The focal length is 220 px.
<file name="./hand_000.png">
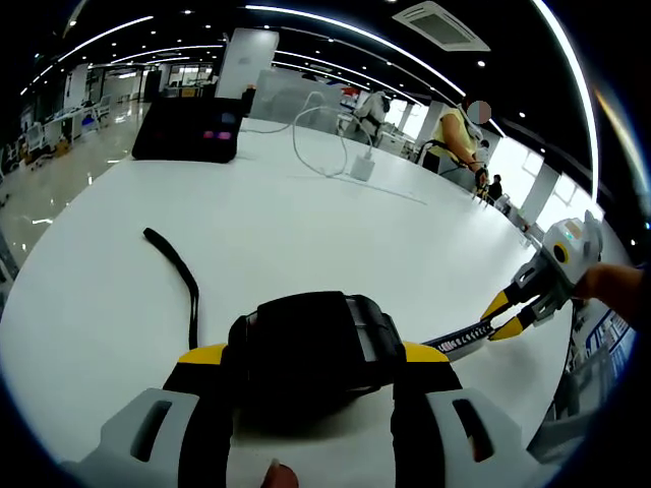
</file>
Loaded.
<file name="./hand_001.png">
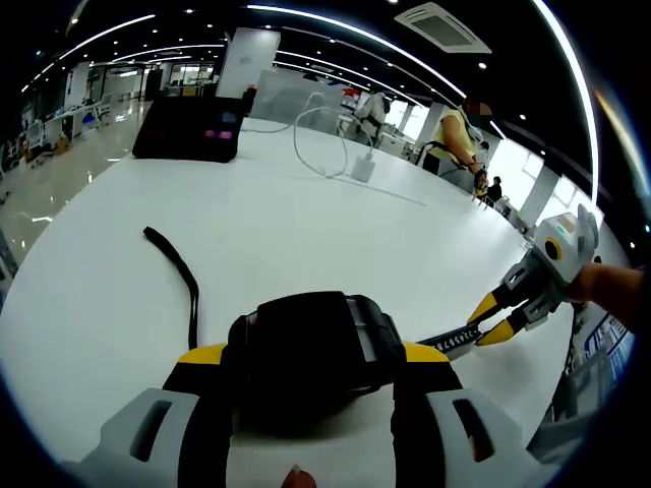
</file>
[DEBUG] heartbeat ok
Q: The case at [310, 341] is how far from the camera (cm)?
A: Approx. 7.4 cm
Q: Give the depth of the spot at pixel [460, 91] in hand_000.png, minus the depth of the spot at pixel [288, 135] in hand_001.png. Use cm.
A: 251.5 cm
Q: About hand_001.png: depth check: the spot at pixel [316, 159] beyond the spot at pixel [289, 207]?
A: Yes
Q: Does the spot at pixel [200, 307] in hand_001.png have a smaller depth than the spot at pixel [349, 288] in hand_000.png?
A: Yes
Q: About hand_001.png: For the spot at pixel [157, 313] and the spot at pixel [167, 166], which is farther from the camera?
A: The spot at pixel [167, 166]
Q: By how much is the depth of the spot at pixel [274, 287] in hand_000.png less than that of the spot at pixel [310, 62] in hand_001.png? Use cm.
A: 443.0 cm
